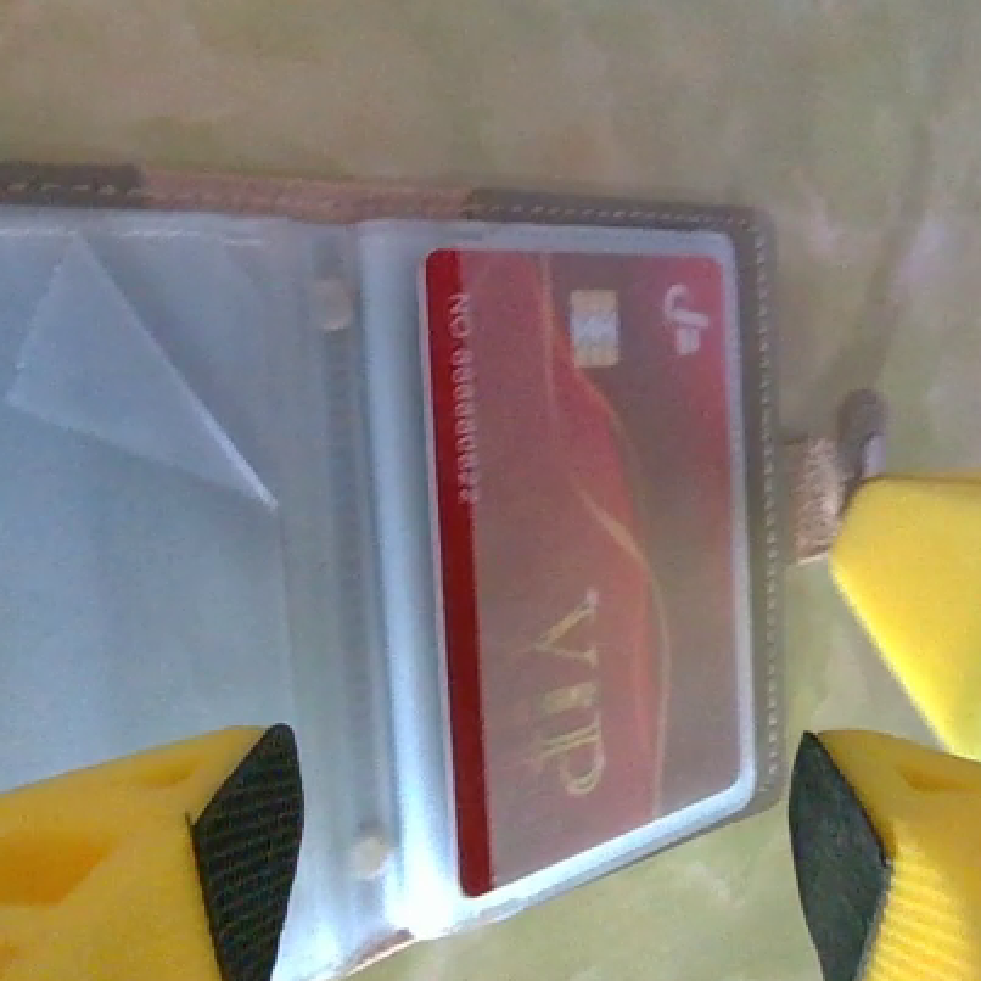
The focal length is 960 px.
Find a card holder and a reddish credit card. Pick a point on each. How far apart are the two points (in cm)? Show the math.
Card holder: pixel (115, 461), depth ≈ 10.5 cm
Reddish credit card: pixel (580, 368), depth ≈ 13.5 cm
Offset across the image ≈ 5.4 cm
Depth offset = 13.5 - 10.5 = 3.0 cm
Distance = √(offset across the image² + depth offset²) = √(5.4² + 3.0²) = 6.2 cm
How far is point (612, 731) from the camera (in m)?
0.140
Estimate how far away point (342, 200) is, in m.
0.128
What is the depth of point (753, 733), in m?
0.162
